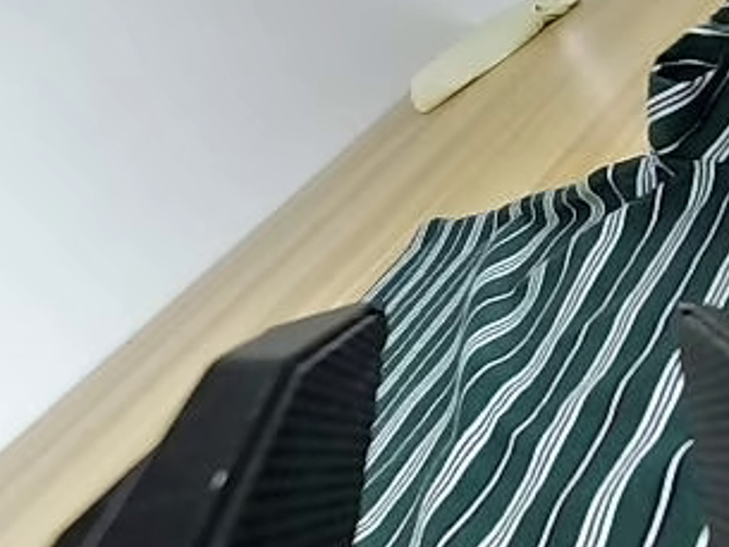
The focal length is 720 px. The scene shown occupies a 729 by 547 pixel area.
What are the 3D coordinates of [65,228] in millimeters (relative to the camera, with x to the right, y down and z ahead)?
(-259, -43, 714)

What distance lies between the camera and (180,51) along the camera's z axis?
2.485 feet

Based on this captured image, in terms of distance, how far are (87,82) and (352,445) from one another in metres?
0.703

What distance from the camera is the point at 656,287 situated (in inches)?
10.07

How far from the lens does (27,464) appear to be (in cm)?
61.6

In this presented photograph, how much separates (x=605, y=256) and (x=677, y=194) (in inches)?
1.62

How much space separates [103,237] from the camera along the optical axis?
0.729m

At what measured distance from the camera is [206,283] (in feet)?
2.430

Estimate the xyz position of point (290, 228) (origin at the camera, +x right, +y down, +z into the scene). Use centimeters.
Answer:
(-6.9, -4.5, 72.5)

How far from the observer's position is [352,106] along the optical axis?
845 millimetres

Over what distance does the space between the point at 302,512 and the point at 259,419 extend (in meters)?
0.012

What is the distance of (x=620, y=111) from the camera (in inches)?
16.70

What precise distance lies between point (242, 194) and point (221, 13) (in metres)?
0.187

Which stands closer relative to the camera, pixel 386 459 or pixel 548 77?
pixel 386 459

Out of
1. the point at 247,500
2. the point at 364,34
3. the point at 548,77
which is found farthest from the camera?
the point at 364,34

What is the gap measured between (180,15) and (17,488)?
446 millimetres

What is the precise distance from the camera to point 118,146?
732mm

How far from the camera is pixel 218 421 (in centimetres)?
7.1

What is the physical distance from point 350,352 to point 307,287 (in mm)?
464

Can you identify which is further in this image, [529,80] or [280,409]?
[529,80]

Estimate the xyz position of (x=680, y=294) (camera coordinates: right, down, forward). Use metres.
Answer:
(0.112, 0.008, 0.243)

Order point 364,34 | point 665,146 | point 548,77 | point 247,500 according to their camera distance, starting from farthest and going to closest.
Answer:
point 364,34 → point 548,77 → point 665,146 → point 247,500
